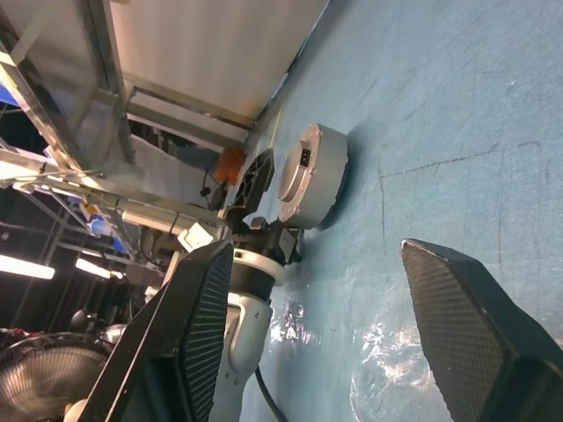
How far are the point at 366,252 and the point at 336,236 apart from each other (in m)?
0.053

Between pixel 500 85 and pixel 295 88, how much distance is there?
54.5 centimetres

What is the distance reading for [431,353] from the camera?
0.087 metres

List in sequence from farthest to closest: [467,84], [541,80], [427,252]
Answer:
[467,84], [541,80], [427,252]

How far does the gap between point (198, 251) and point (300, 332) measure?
0.776 ft

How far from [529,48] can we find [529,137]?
0.048 metres

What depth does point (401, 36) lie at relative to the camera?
285 mm

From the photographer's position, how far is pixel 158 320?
0.222 feet

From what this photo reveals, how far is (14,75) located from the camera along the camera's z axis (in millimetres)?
519

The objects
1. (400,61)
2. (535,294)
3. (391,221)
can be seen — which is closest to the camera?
(535,294)

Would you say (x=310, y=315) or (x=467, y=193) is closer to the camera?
(x=467, y=193)

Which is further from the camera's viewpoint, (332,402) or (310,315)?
(310,315)

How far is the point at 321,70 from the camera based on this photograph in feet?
1.687

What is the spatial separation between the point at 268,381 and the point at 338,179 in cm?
20.8

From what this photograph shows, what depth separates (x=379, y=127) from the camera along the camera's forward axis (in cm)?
27.3

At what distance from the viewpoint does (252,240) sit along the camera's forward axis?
1.058 ft

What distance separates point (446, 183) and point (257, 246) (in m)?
0.180

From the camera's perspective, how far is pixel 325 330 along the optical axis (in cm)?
26.2

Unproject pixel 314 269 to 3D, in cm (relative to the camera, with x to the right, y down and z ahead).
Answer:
(3.3, 5.2, 31.2)

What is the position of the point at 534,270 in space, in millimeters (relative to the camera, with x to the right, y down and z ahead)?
(94, 22, 126)

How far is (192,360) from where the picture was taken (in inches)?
2.63

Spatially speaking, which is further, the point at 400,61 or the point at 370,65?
the point at 370,65

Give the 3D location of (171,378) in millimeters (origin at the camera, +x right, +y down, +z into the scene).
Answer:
(-19, 30, 63)
